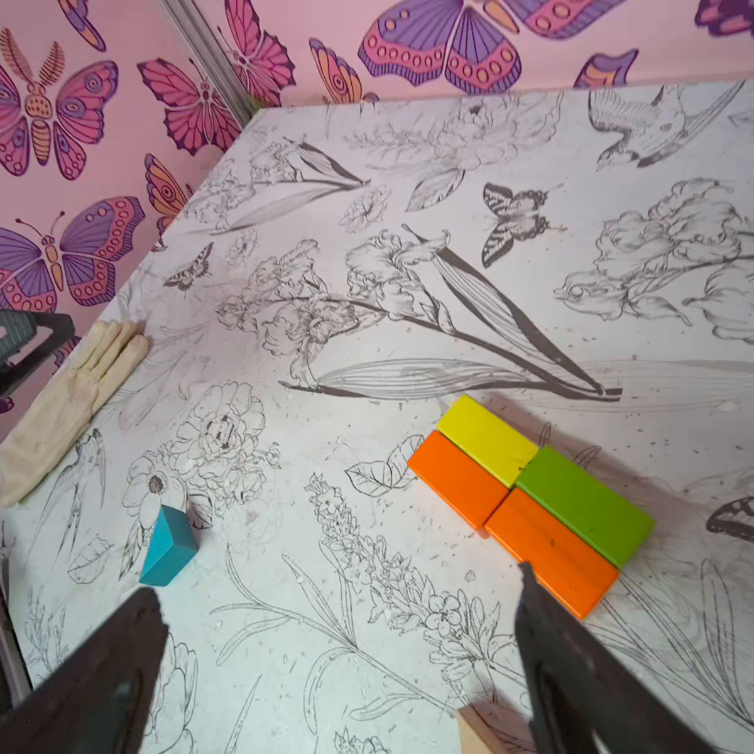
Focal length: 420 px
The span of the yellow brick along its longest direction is 57 millimetres.
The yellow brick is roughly 29 millimetres across.
